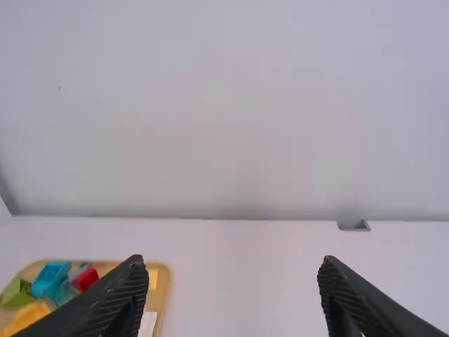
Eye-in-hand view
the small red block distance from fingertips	44.3 centimeters.
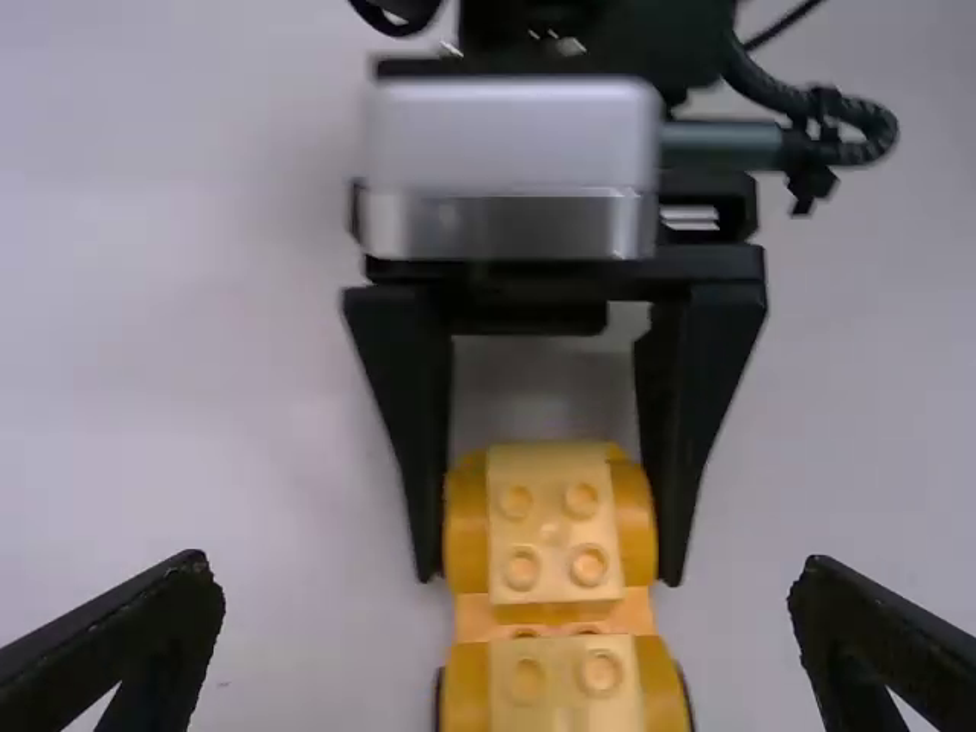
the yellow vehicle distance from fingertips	5.5 centimeters.
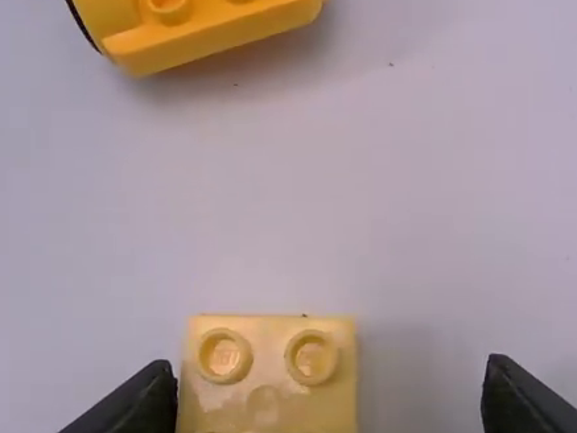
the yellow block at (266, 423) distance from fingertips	1.4 centimeters.
